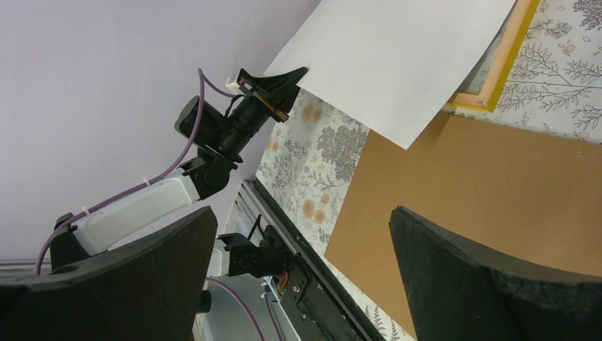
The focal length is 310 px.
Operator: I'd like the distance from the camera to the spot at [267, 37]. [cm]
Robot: 75.6
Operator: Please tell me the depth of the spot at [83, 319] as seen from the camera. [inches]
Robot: 2.4
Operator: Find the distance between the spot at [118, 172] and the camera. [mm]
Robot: 732
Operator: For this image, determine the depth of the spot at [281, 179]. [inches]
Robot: 29.6
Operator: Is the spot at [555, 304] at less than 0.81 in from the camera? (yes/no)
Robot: no
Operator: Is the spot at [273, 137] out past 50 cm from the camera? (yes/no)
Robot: yes
